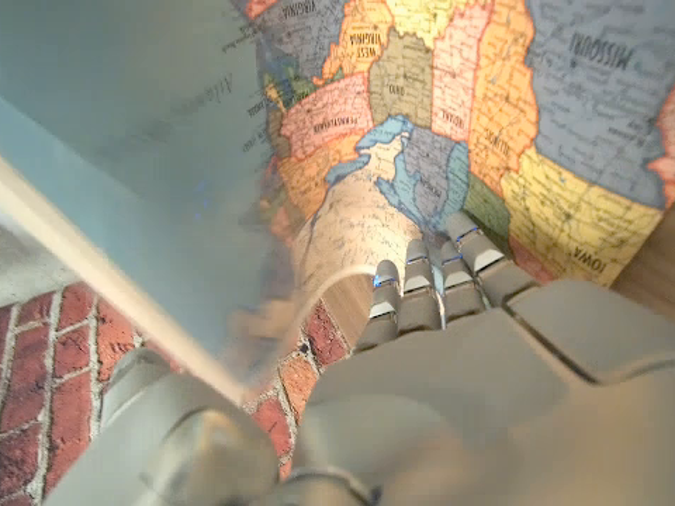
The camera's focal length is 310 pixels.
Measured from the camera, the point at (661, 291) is 8.9 cm away.
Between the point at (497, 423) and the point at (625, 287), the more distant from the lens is the point at (625, 287).
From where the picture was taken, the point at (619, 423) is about 4.5 cm away.
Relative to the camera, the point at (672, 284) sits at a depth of 8.6 cm.
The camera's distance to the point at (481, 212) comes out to 13.0 cm.
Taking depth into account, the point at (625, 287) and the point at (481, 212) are 5.5 cm apart.
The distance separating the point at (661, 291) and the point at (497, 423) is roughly 8.4 cm.
